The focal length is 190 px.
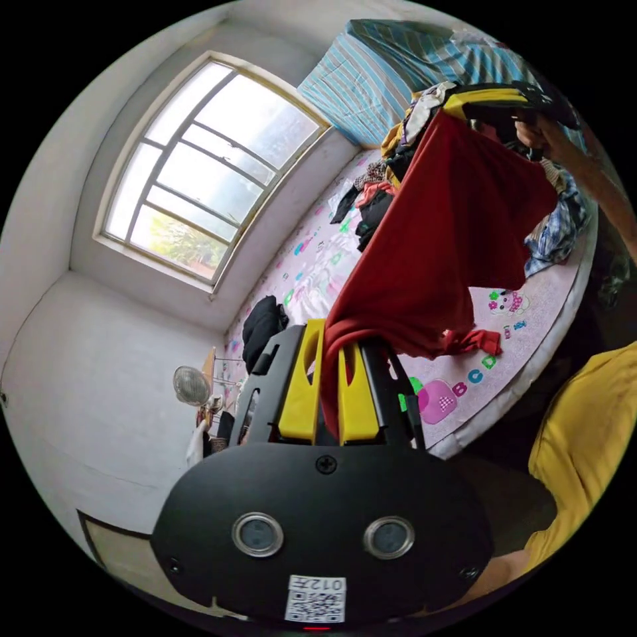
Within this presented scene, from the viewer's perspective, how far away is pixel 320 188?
7.603 ft

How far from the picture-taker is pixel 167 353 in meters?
2.20

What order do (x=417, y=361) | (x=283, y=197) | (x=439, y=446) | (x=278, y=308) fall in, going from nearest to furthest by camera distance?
1. (x=439, y=446)
2. (x=417, y=361)
3. (x=278, y=308)
4. (x=283, y=197)

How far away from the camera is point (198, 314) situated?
282.4 centimetres

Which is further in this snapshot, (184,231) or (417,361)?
(184,231)

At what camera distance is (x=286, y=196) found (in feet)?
7.40

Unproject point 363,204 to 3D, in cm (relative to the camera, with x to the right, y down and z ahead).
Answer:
(37.1, -100.2, 137.0)

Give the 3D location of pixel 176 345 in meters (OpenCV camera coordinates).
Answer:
(-2.245, 0.341, 2.396)

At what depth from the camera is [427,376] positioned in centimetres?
68.6

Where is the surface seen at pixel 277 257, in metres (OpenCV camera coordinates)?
(-0.635, -0.968, 2.619)

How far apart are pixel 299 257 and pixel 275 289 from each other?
491mm

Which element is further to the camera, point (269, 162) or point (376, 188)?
point (269, 162)

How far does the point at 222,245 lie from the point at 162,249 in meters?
1.04

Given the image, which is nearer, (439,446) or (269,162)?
(439,446)

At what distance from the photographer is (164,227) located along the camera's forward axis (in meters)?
2.04

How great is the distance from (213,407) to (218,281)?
2.02 metres

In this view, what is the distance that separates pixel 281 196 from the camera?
2.23 m

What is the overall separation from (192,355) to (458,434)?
3197mm

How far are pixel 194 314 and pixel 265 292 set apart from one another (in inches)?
59.57

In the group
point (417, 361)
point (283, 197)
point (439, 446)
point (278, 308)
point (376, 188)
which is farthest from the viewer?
point (283, 197)

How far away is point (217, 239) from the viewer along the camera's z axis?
2485 mm

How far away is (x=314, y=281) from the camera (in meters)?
1.64

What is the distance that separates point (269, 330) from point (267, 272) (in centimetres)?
146.5
